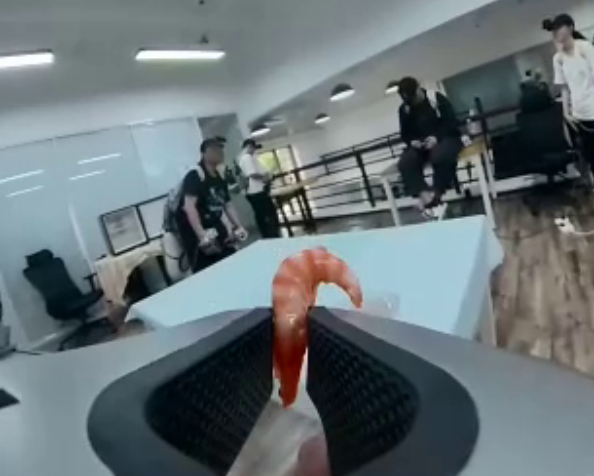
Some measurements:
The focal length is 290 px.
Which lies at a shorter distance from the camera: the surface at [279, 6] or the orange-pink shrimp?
orange-pink shrimp
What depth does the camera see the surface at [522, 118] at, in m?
2.35
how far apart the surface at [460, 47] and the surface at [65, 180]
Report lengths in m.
5.96
